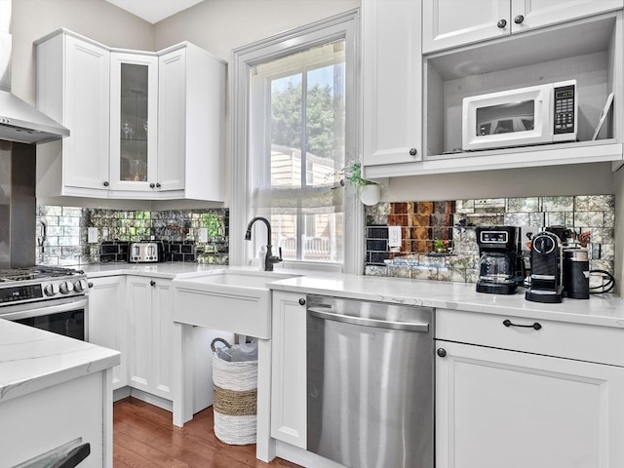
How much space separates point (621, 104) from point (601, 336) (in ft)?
2.91

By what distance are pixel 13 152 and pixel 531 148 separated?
10.5ft

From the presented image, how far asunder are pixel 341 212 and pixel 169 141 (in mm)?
1422

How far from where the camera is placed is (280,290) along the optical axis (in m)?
2.10

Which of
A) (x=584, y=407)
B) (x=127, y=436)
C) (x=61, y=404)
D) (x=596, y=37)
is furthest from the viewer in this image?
(x=127, y=436)

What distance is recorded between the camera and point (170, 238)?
141 inches

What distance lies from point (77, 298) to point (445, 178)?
2282 mm

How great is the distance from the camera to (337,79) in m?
2.77

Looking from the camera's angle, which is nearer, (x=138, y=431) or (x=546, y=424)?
(x=546, y=424)

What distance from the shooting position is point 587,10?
5.40ft

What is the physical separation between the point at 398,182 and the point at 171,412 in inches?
82.1

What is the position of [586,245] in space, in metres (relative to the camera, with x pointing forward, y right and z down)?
(1.92, 1.28, 0.05)

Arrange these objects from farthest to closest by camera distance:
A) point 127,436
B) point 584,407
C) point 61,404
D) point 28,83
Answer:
1. point 28,83
2. point 127,436
3. point 584,407
4. point 61,404

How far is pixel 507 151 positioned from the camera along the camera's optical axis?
183 centimetres

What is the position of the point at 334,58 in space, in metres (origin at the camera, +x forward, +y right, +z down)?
(2.79, 0.15, -1.19)

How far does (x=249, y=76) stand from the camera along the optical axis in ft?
10.4

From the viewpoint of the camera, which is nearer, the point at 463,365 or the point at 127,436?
the point at 463,365

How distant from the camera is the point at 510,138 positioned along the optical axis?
181 centimetres

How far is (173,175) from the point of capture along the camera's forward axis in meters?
3.08

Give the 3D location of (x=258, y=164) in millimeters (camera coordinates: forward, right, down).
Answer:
(3156, -407, -534)

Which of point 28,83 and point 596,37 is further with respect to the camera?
point 28,83

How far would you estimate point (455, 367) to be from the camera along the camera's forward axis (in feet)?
5.41

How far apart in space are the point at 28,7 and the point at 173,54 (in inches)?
40.2
